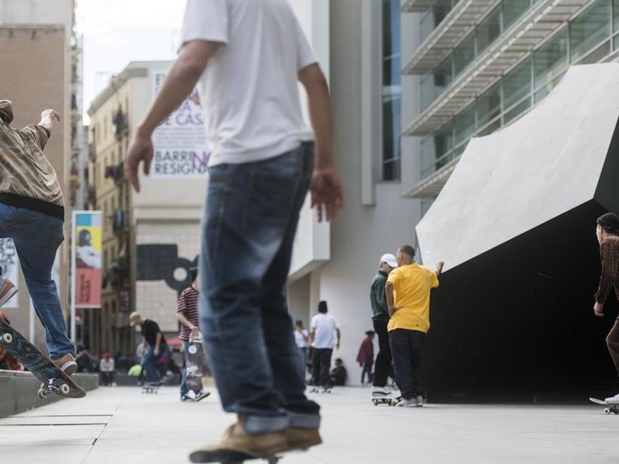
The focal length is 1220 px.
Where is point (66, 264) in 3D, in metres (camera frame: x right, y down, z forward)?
(-13.86, 1.88, 69.22)

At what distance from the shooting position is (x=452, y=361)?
16.4 meters

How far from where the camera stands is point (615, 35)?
24.1 m

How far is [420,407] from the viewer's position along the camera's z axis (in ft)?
46.3

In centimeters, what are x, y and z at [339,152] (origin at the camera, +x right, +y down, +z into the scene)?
(110, -287, 4394)

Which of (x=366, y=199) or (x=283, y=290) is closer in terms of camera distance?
(x=283, y=290)

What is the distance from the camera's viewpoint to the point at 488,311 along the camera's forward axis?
1599cm

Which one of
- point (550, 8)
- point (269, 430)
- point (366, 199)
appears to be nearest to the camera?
point (269, 430)

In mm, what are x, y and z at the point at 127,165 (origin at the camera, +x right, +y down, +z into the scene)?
(-632, -230, 4217)

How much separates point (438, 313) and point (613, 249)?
4.79 metres

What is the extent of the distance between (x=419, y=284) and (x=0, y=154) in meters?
7.34

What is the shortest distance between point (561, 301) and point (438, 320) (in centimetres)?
160

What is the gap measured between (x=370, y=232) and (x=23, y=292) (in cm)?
2276

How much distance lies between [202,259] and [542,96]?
25915 millimetres

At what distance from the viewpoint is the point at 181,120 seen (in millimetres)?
69479

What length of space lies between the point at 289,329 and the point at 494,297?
11.5m

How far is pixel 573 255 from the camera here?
1528 centimetres

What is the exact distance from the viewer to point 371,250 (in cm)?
4405

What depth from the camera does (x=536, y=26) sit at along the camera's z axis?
2914cm

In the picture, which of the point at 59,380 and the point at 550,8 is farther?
the point at 550,8

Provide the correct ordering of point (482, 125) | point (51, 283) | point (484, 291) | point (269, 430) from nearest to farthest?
point (269, 430) < point (51, 283) < point (484, 291) < point (482, 125)

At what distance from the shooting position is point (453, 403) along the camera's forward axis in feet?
51.2

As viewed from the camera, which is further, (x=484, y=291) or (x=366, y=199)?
(x=366, y=199)
